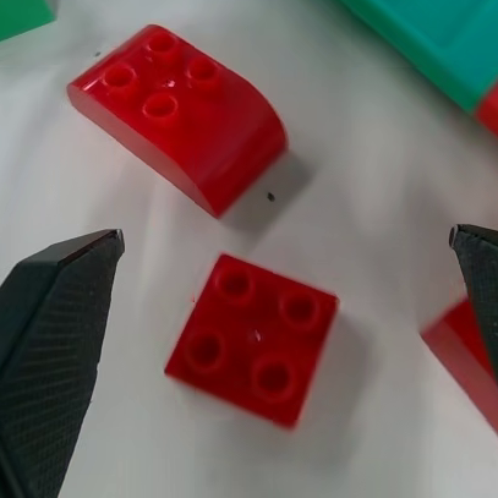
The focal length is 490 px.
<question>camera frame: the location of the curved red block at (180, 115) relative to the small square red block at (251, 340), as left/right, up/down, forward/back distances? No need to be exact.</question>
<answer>2cm left; 5cm up; 2cm forward</answer>
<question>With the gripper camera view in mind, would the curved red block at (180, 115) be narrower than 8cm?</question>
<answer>yes</answer>
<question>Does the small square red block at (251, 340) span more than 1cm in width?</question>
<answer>yes</answer>
